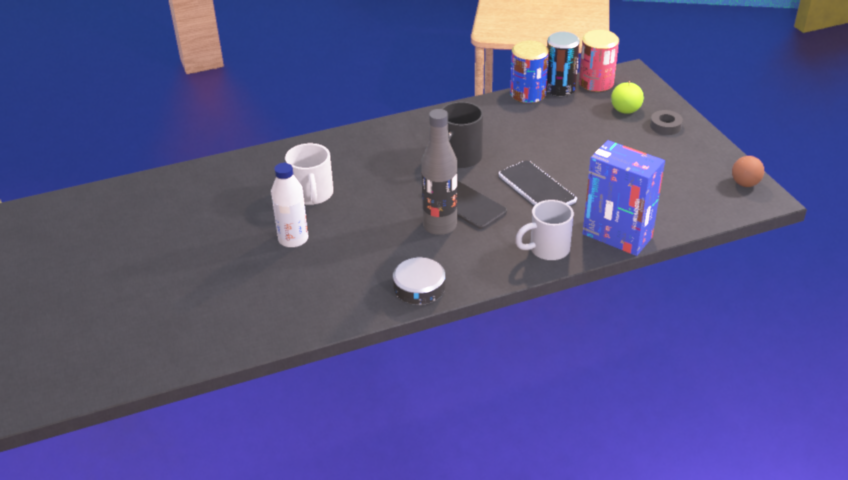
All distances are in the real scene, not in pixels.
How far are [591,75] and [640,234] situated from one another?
529 mm

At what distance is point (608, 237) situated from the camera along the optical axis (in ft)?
5.65

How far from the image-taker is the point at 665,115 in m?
2.01

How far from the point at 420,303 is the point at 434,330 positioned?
4.110 ft

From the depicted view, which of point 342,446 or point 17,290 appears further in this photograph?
point 342,446

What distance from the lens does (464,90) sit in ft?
12.65

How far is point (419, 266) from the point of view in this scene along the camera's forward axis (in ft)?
5.40

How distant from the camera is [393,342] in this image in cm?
282.7

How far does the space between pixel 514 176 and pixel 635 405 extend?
1.01m

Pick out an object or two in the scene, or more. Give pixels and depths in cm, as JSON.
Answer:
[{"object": "bottle", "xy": [288, 207], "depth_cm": 168.8}]

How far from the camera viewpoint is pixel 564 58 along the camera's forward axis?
2.04 m

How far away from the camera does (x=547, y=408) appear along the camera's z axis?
263.1 centimetres

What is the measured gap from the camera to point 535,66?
79.74 inches

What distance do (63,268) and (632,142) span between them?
3.554ft

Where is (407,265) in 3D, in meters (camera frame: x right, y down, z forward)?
(-0.027, 0.042, 1.647)

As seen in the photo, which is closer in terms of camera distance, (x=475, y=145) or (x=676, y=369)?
(x=475, y=145)

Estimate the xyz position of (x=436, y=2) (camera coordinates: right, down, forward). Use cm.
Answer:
(5.5, -104.8, 442.5)

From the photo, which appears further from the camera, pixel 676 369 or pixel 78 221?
pixel 676 369
